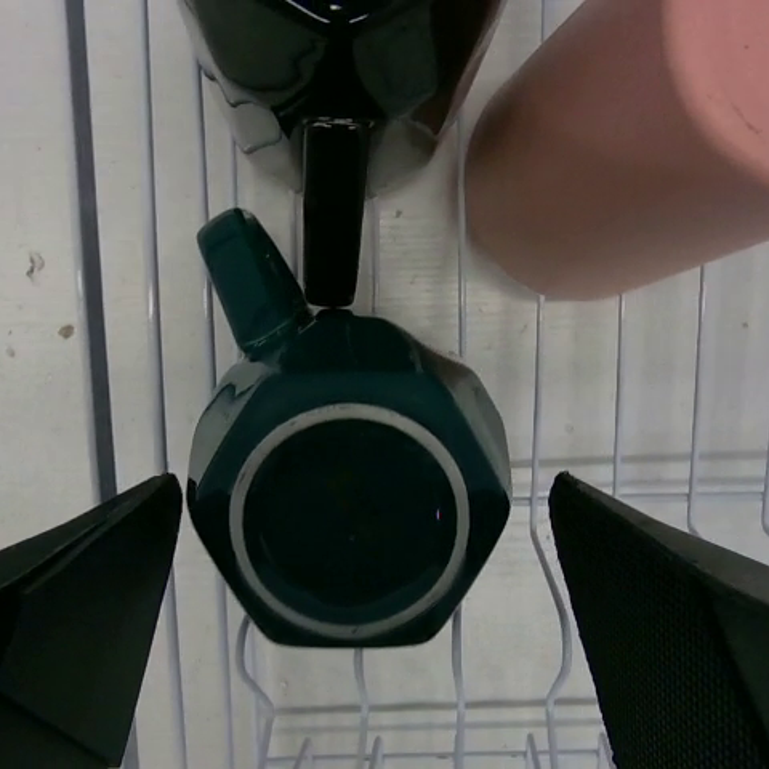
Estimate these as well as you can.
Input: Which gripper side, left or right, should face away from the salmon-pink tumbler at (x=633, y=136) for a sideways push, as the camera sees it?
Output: Left.
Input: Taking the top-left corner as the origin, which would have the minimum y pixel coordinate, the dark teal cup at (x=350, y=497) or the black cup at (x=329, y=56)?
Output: The black cup.
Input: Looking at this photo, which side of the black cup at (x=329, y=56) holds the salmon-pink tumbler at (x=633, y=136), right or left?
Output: Right.
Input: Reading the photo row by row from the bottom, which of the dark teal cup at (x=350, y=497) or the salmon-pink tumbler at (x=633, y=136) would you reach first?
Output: The dark teal cup.
